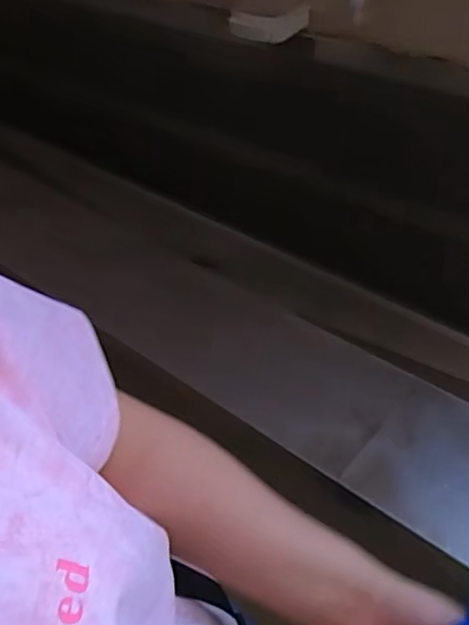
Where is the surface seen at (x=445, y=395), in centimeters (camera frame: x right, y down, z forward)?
(27.6, 11.1, 72.0)

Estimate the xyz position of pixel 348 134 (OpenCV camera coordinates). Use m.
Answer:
(0.209, -0.320, 1.038)

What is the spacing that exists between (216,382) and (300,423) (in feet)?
0.435

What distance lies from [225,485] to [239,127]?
937 millimetres

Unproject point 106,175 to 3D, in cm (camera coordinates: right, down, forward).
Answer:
(-33.5, -35.5, 150.5)

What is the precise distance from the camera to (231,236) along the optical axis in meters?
1.315

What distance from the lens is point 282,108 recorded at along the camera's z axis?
1.085 m

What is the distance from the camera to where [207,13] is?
1059mm

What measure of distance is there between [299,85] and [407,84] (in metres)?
0.211

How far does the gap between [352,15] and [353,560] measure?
0.810 metres

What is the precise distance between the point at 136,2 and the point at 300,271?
0.623 meters

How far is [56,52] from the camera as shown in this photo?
138.9 cm

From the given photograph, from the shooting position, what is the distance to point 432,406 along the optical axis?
713 mm

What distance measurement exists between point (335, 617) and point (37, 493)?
0.241m

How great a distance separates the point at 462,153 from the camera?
36.22 inches

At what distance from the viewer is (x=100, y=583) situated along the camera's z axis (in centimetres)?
23.4

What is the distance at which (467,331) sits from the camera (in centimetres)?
101.1

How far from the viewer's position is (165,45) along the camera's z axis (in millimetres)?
1154
